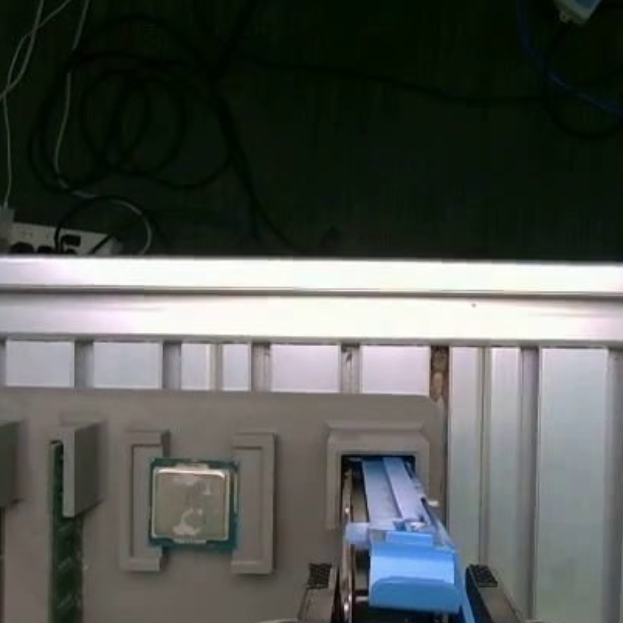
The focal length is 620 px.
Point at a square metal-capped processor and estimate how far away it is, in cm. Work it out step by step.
Position in the image: (192, 492)
Endpoints: (150, 501), (235, 506)
Size in pixels = √((235 - 150)² + (506 - 501)²) = 85 px
Real size ≈ 3.5 cm
Distance from the camera = focal length × real size / size in pixels = 620 × 3.5 / 85 = 25.5 cm
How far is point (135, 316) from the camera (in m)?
0.272
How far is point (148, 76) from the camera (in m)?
1.099
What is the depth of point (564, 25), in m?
1.085
